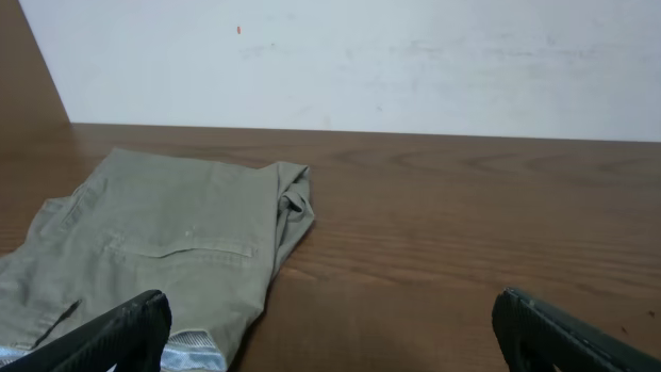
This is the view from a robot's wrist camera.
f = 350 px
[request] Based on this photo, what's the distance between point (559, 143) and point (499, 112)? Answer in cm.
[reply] Roughly 11.5 cm in a straight line.
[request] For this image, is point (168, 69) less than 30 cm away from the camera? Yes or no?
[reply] No
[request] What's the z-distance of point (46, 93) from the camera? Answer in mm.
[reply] 601 mm, roughly.
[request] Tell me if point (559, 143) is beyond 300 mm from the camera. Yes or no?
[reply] Yes
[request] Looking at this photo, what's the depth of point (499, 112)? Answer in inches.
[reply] 22.6 in.
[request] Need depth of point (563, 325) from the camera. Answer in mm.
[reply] Somewhere near 69 mm.
